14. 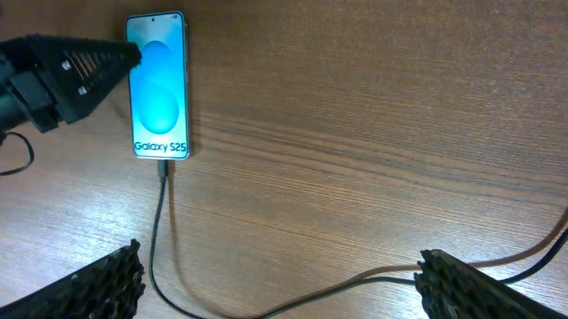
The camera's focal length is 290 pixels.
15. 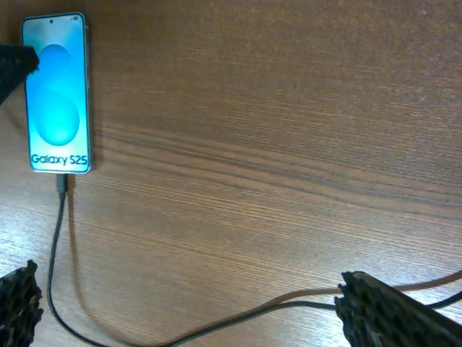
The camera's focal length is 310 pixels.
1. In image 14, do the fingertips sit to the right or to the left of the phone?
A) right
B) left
A
